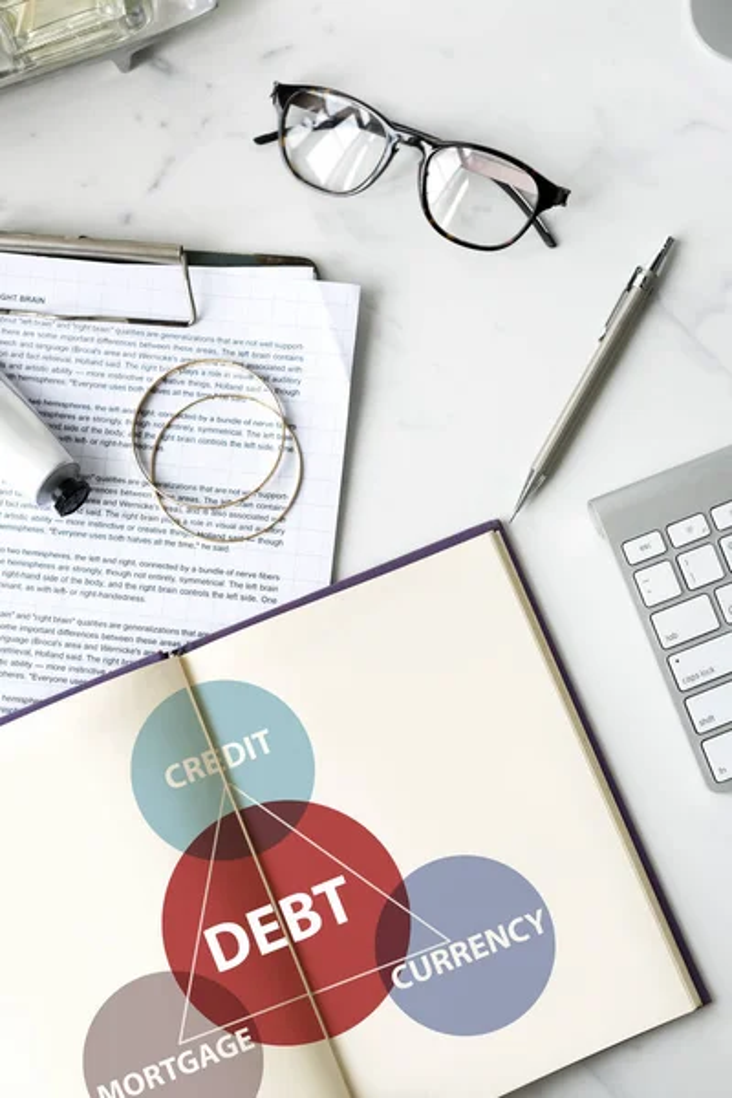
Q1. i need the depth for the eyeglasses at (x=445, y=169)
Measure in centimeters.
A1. 78.4 centimeters

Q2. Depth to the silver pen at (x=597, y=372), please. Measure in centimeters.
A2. 77.8 centimeters

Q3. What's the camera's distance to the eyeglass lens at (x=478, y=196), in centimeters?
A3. 78.7 centimeters

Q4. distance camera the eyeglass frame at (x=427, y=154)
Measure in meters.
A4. 0.781 meters

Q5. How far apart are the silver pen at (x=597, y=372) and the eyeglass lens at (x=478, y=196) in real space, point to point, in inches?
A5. 3.6 inches

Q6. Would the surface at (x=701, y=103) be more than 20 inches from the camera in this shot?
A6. yes

